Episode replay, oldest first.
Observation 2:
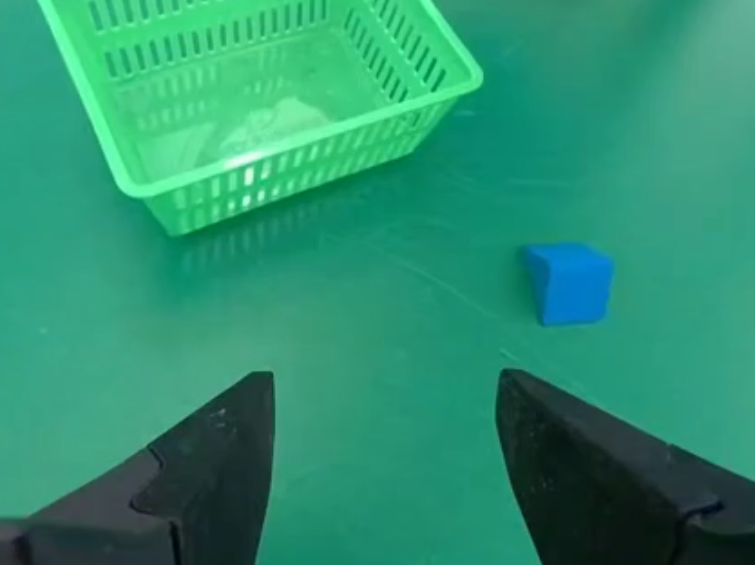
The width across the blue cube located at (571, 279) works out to 3 cm.
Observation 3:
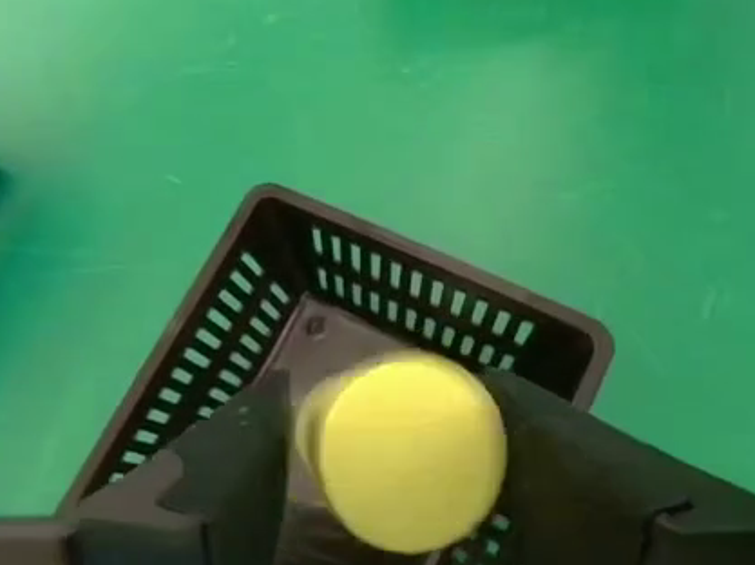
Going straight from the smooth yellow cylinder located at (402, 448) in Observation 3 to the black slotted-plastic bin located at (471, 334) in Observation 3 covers 11 cm.
